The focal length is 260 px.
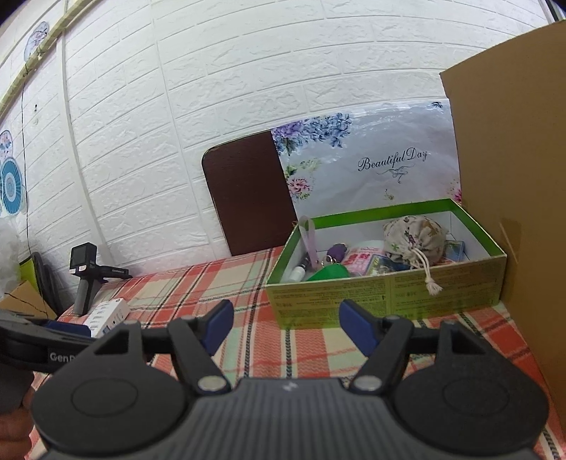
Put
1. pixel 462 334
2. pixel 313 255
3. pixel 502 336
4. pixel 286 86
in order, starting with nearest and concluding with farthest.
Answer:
pixel 462 334
pixel 502 336
pixel 313 255
pixel 286 86

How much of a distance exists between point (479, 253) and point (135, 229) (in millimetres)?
721

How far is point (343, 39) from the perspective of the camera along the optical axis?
441 millimetres

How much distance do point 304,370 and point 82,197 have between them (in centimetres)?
71.3

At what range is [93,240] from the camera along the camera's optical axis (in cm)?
59.8

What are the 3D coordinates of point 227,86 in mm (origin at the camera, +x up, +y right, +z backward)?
(338, -134, -483)

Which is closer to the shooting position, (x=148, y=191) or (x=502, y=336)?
(x=502, y=336)

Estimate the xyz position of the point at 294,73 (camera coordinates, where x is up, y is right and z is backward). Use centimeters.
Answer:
(36.1, 0.9, -47.4)

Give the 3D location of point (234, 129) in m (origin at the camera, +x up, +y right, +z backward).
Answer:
(0.245, -0.120, -0.517)

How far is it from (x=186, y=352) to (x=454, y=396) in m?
0.073

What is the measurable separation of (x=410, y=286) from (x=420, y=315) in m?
0.045

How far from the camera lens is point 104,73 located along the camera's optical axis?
1.445ft

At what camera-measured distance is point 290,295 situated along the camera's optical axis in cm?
28.7

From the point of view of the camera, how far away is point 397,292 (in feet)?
0.830

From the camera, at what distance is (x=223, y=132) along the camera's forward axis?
51.9cm

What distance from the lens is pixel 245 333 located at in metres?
0.319

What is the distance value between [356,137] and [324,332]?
0.396m

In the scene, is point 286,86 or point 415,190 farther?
point 415,190

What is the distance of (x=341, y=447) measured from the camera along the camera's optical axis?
3.7cm

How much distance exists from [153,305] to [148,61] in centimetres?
55.4

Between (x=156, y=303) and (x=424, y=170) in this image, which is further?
(x=424, y=170)

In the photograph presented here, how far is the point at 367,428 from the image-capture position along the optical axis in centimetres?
4.1

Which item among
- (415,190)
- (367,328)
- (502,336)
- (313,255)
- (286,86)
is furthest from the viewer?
(415,190)
